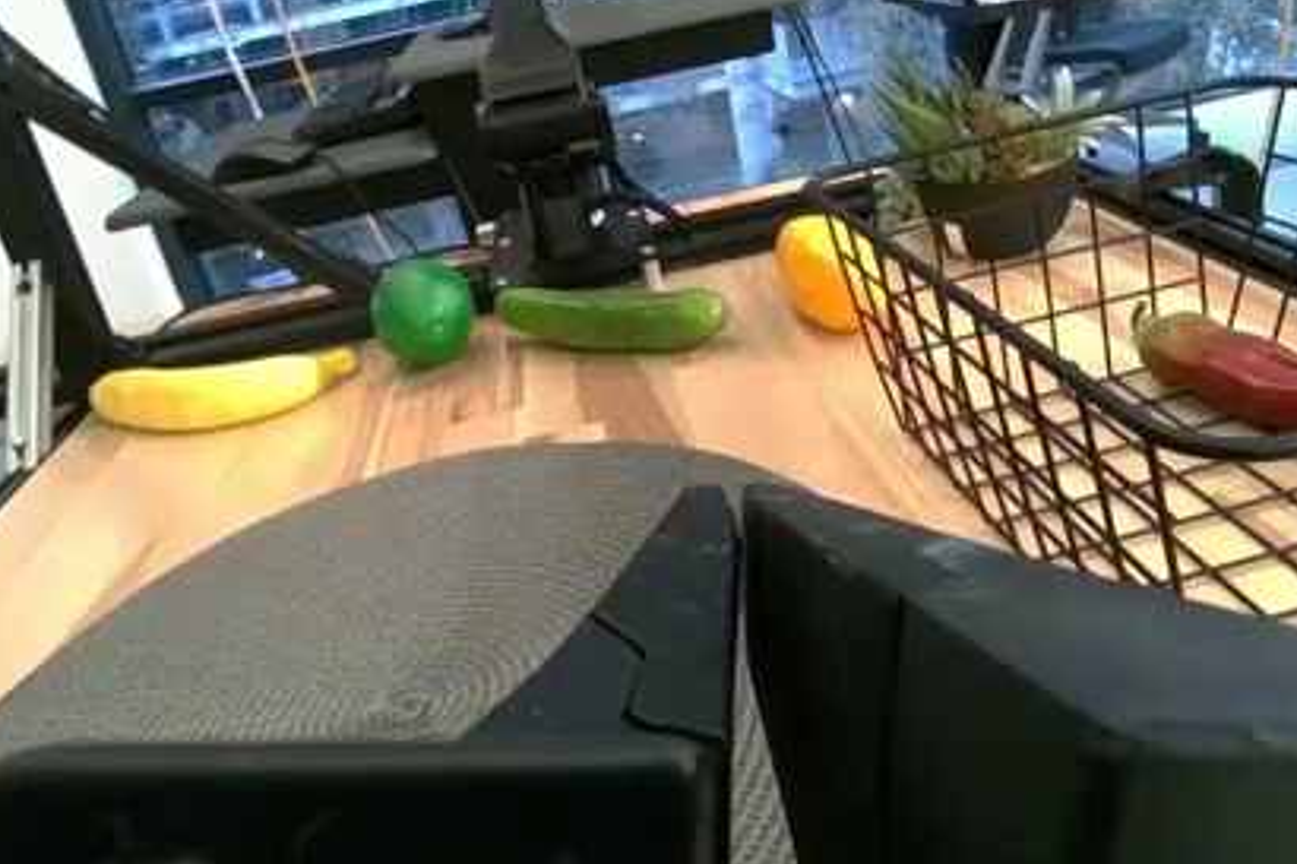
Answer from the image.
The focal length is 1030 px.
### Cutting the print down the middle and keeping only the left piece, would you still have most of the green lime?
Yes.

### Which side of the green lime do I nudge, right or left, so it ends up farther from the middle of the image?
Right.

